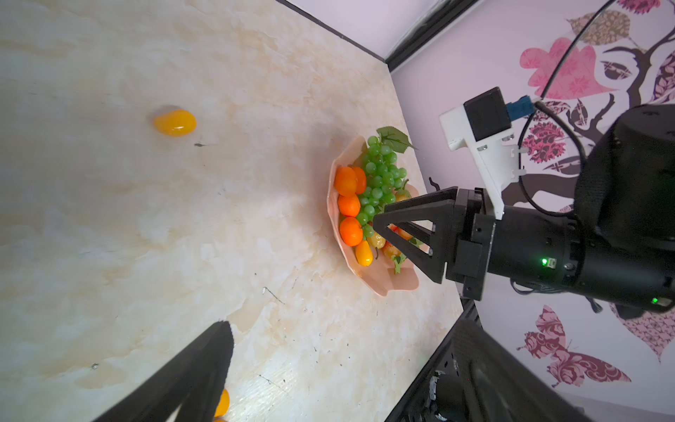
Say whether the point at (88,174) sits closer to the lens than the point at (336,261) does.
Yes.
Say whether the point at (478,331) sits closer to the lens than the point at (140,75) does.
Yes.
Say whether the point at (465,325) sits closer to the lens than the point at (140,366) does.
Yes.
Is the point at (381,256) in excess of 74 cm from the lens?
No.
